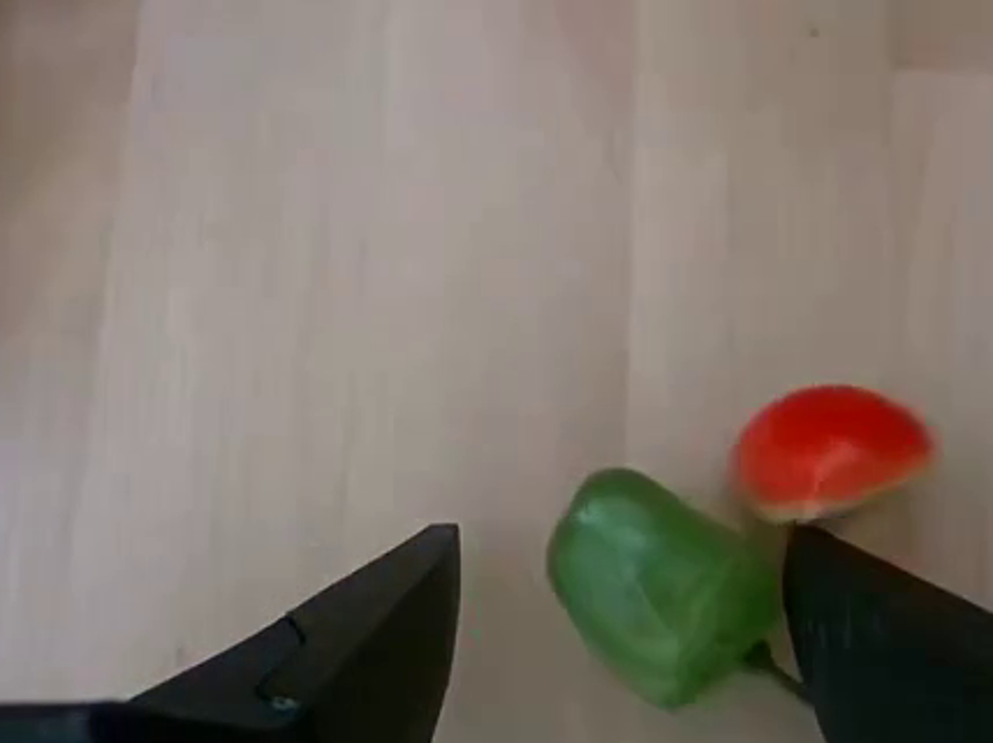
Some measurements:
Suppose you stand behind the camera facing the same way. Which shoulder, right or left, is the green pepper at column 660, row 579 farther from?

left

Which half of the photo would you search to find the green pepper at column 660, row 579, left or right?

right

